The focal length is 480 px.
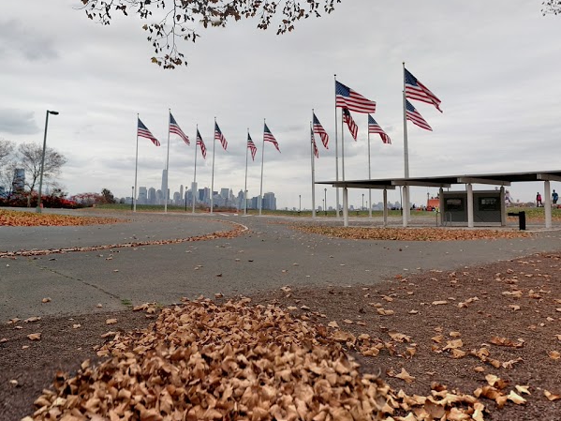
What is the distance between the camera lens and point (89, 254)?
10065 mm

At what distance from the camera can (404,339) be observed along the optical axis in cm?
514

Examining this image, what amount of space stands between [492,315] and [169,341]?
4.03 meters

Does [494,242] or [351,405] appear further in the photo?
[494,242]

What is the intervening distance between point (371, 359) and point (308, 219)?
44271mm

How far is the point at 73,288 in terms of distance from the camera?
21.4 ft

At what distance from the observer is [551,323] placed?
5910mm

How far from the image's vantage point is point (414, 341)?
201 inches

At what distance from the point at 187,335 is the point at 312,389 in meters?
1.67

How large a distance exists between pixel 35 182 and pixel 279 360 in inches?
2814

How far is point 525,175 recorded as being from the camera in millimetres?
26145

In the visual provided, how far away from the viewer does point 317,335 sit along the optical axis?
5.13m

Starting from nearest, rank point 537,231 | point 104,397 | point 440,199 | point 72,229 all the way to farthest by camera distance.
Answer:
point 104,397 → point 72,229 → point 537,231 → point 440,199

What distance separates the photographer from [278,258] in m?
11.1

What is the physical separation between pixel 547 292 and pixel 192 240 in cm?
1046

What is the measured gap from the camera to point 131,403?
3.36 meters

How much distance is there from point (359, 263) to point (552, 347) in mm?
5551

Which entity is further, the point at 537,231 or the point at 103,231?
the point at 537,231

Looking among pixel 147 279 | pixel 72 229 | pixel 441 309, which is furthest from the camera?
pixel 72 229

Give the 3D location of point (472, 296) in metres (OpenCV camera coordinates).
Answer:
(2.71, 1.30, 7.27)

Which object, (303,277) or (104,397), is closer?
(104,397)

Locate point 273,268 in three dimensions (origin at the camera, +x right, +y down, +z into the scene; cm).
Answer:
(-22, 120, 950)

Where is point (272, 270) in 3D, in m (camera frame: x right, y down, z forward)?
(-0.25, 1.21, 9.26)
